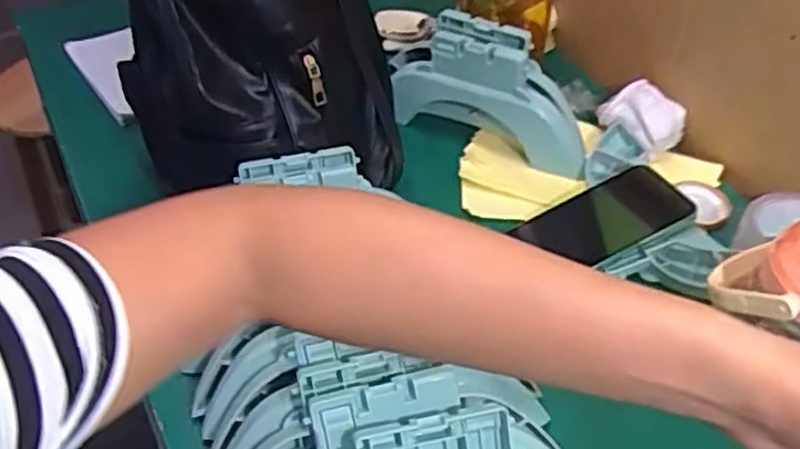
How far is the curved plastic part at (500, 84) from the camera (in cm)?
79.8
